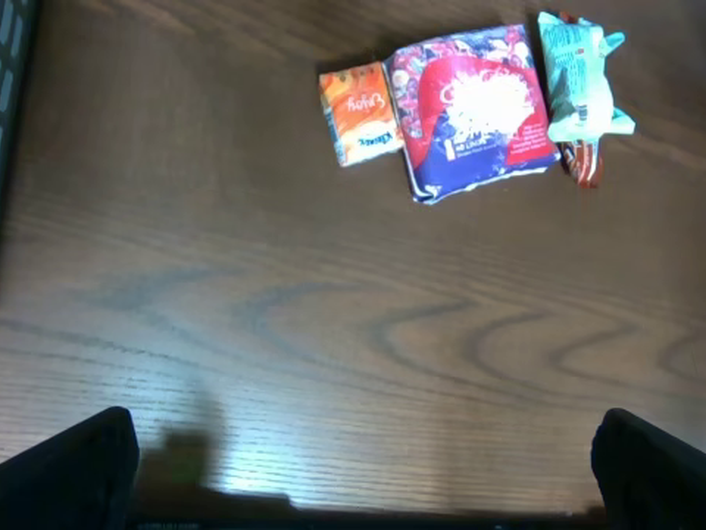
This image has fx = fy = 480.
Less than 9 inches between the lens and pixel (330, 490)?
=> No
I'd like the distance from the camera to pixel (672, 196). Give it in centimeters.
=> About 50.7 centimeters
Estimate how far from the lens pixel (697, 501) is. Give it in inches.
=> About 2.6 inches
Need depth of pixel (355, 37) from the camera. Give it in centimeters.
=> About 42.1 centimeters
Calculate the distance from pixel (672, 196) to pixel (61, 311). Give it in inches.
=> About 23.5 inches
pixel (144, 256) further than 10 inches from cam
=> Yes
